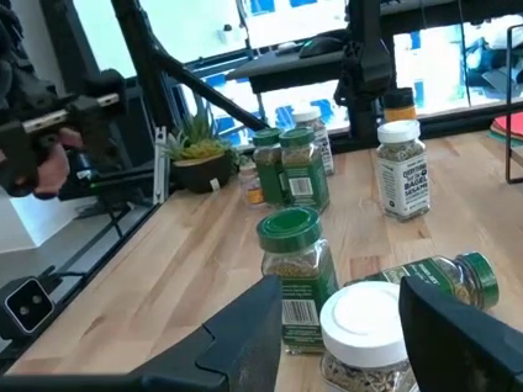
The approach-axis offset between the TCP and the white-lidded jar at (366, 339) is 4.2 centimeters.
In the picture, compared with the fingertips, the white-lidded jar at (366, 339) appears lower.
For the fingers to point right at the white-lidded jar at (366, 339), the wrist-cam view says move down.
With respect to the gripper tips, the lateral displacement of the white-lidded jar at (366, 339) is 1.4 centimeters to the right.
